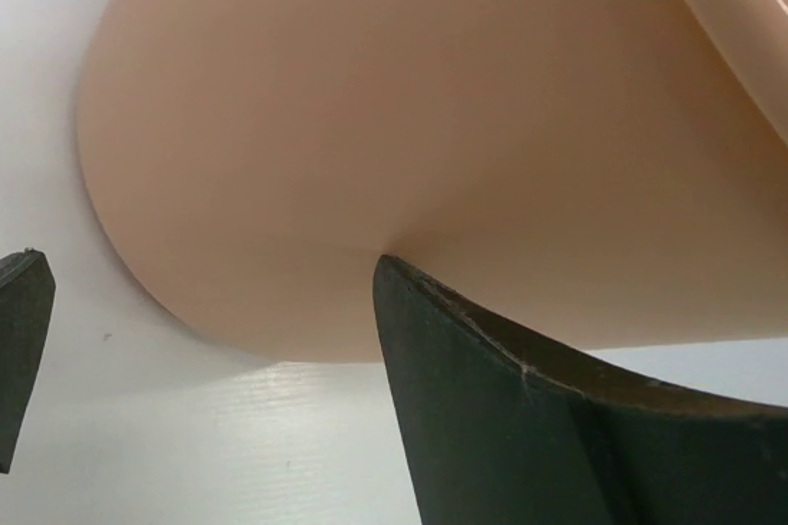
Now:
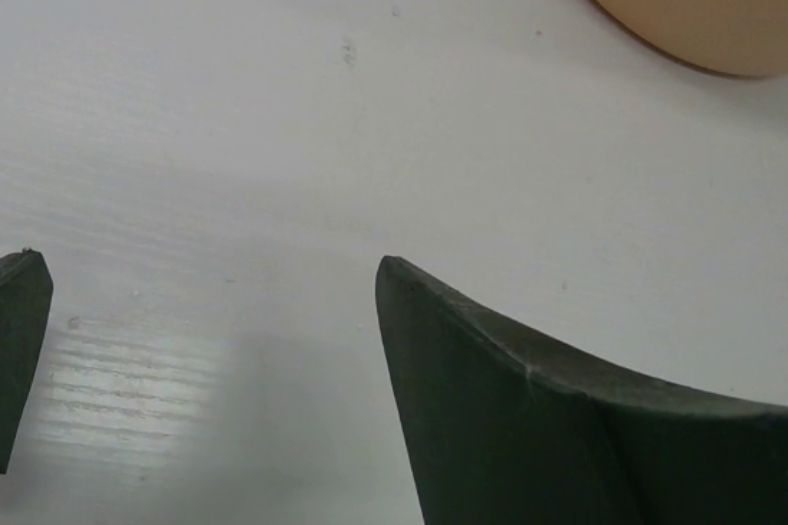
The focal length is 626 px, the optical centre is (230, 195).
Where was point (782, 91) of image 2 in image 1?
hidden
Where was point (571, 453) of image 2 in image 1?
on the gripper
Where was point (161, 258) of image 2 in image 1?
out of view
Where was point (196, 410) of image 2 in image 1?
out of view
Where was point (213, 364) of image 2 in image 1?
out of view
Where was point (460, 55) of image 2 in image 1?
out of view
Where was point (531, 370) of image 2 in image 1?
on the gripper
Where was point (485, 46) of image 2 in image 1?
hidden
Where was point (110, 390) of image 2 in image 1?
out of view
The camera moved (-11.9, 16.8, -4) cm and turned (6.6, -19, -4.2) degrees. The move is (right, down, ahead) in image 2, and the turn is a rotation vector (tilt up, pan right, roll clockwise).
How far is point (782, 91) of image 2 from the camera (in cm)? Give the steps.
Same point in image 1: hidden, so can't triangulate
Estimated depth: about 32.5 cm
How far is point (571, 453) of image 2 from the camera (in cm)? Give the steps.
Same point in image 1: it moves with the camera, so can't triangulate
Estimated depth: about 6.3 cm
